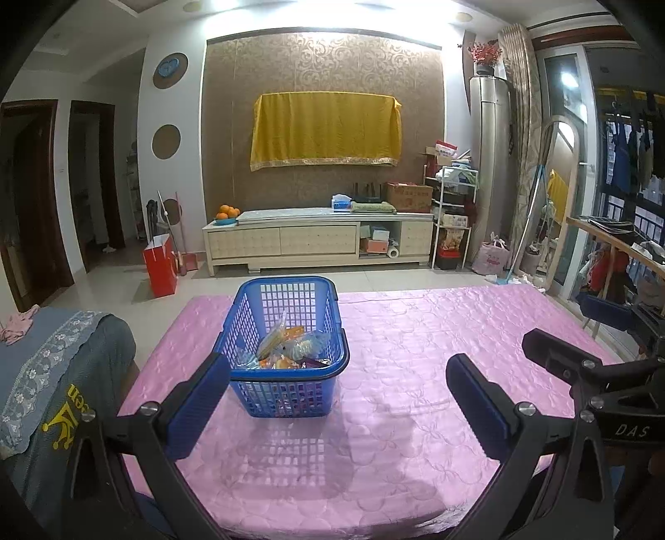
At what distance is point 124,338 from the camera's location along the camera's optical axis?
0.57 metres

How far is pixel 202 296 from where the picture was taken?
671 millimetres

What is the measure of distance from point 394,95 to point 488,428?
224.5 centimetres

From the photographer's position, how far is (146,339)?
108.1 centimetres

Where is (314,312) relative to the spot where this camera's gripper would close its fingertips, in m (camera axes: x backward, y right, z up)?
(-0.391, -0.044, -0.035)

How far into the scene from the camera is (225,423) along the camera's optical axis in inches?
12.54

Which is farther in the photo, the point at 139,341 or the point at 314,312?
the point at 139,341

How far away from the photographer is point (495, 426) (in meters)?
0.06

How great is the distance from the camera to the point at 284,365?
0.37 meters

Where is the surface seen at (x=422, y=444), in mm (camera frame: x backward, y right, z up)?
(-294, 124, -239)

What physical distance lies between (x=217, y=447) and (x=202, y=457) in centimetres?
3.0

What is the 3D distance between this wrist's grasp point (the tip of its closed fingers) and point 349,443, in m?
0.26

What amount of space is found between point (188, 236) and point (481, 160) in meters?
2.54

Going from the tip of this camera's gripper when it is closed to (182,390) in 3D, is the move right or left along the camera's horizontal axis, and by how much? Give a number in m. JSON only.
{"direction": "left", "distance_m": 0.057}

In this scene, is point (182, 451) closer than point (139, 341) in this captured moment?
Yes

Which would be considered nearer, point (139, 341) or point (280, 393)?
point (280, 393)

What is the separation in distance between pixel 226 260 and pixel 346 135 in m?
1.30

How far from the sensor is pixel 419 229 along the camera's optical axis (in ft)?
5.98

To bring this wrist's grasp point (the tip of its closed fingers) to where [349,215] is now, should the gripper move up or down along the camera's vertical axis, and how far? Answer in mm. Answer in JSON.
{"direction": "up", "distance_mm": 468}

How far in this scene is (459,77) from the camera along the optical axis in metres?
1.55

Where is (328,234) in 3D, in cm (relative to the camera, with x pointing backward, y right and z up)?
(-175.8, -5.2, 30.9)

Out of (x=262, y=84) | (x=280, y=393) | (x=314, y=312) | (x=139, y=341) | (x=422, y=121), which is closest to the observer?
(x=280, y=393)

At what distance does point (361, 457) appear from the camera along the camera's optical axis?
0.930 feet

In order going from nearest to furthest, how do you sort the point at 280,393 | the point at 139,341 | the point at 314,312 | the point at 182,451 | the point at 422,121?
1. the point at 182,451
2. the point at 280,393
3. the point at 314,312
4. the point at 139,341
5. the point at 422,121

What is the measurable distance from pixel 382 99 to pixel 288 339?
77.10 inches

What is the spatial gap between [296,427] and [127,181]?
11.689 feet

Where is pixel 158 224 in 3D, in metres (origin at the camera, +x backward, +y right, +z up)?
(-1.724, -1.490, 0.456)
